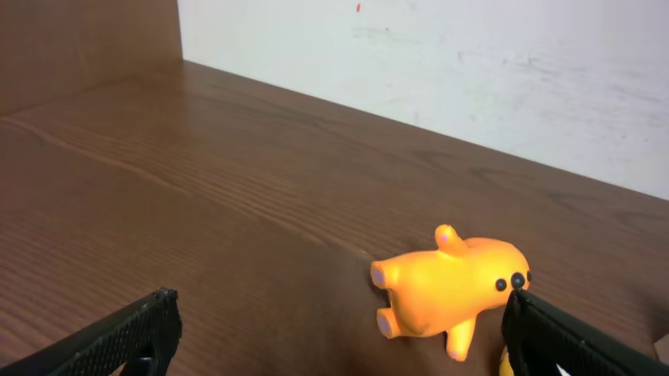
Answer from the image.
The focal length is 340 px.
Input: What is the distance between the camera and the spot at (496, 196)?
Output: About 0.468 metres.
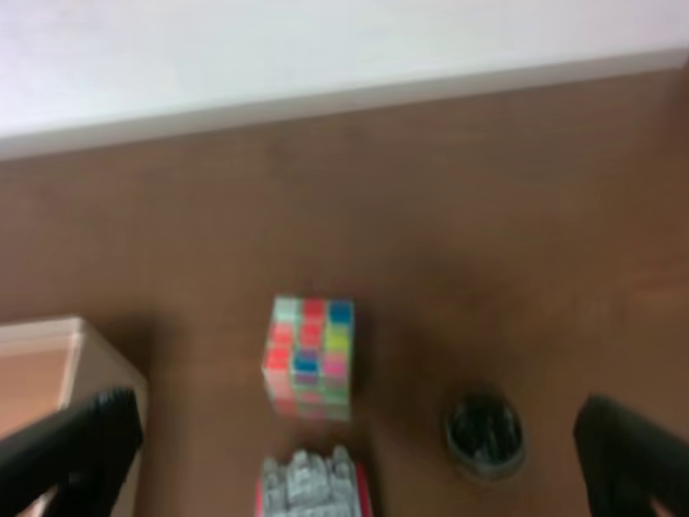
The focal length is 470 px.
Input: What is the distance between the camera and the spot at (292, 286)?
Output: About 0.403 metres.
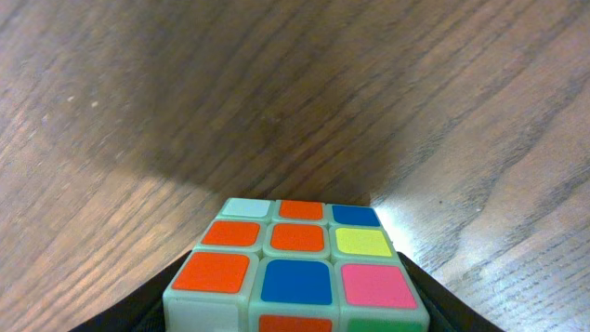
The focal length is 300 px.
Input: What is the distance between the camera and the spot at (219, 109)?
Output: About 0.111 metres.
